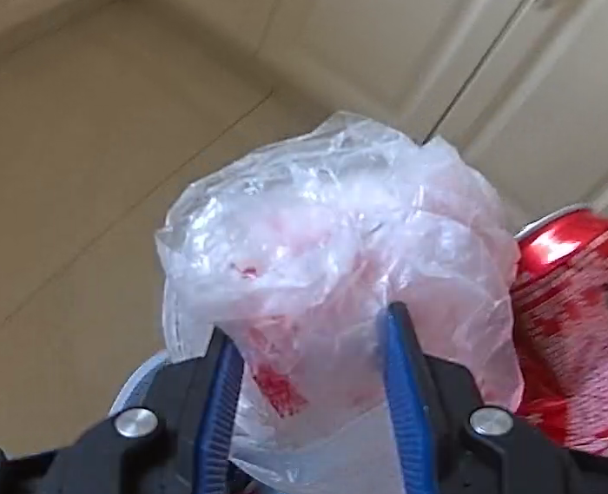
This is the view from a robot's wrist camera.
i need the depth for the plastic bag seen at <335, 249>
I need it in inches.
=> 4.7
How far is the surface at <503, 121> located from the surface at <353, 279>, in inches?
=> 36.0
